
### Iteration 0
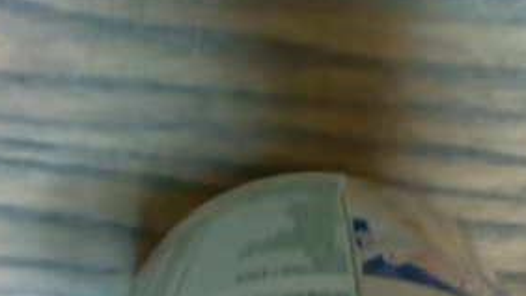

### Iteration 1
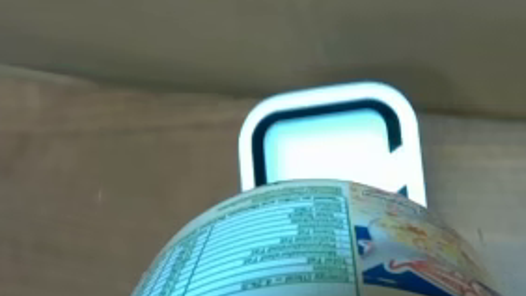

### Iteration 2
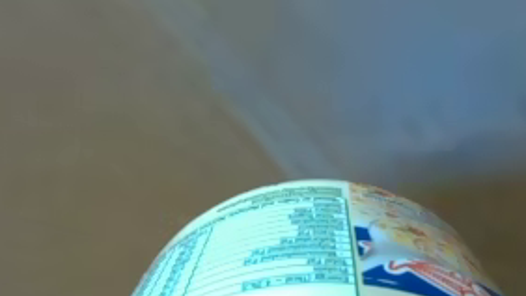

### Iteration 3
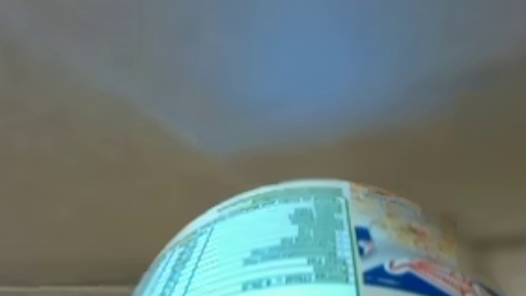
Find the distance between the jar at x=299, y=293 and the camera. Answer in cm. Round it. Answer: 7 centimetres
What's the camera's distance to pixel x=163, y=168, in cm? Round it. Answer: 29 centimetres
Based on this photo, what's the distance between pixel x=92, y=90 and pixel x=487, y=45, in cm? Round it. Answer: 14 centimetres
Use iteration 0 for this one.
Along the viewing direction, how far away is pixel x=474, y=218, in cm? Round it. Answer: 10 centimetres
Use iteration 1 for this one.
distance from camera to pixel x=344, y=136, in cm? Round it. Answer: 28 centimetres
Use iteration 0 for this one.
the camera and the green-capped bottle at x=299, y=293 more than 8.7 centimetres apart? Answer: no
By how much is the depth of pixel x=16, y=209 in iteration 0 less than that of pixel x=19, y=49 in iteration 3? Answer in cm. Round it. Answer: 11 centimetres
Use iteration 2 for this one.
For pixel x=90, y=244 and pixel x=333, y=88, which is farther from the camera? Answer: pixel x=90, y=244
